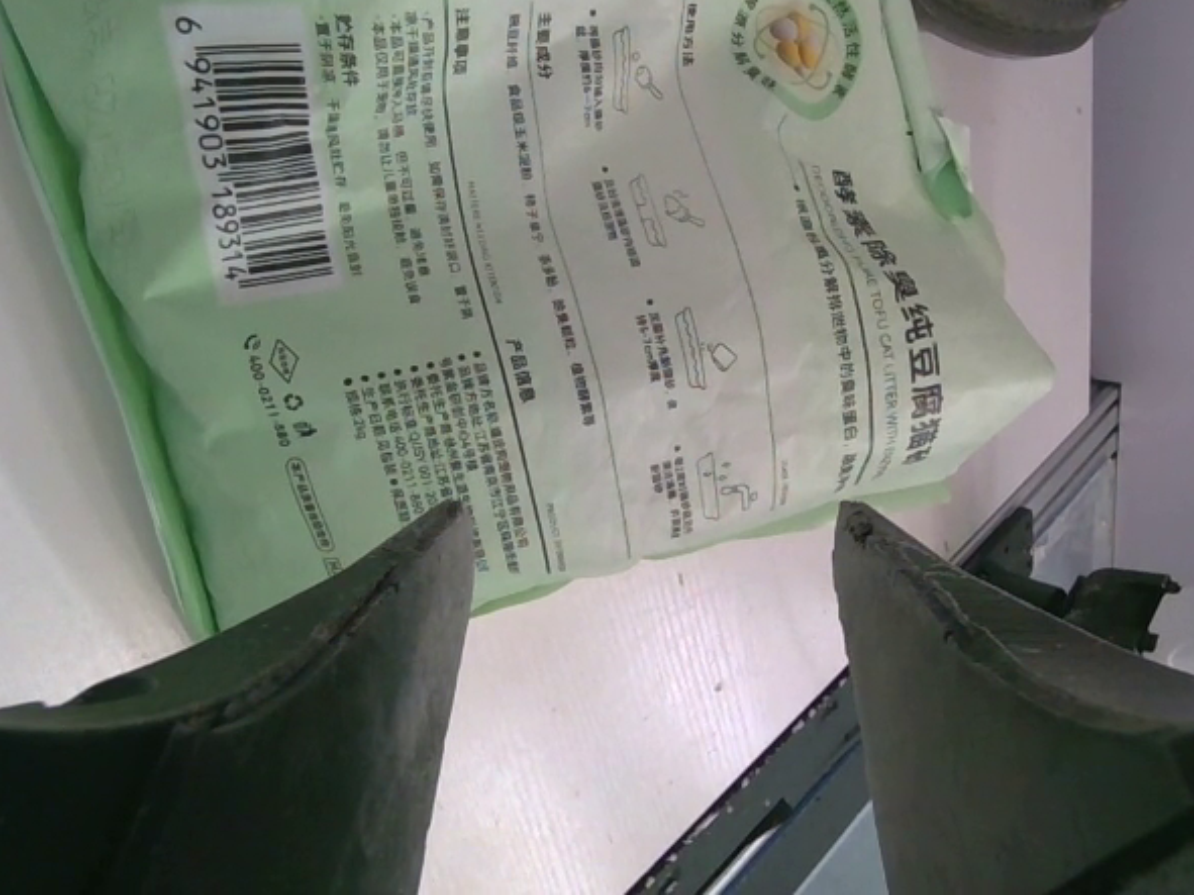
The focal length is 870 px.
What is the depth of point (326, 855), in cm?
8.2
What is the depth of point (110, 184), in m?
0.21
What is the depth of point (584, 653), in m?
0.41
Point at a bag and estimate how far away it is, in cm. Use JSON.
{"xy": [522, 229], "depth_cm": 25.8}
